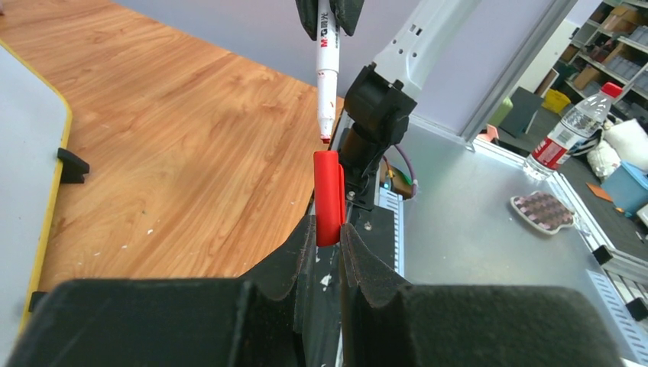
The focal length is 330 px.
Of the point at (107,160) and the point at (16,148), the point at (107,160) is lower.
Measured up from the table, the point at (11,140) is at 6.3 cm.
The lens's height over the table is 28.7 cm.
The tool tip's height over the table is 18.2 cm.
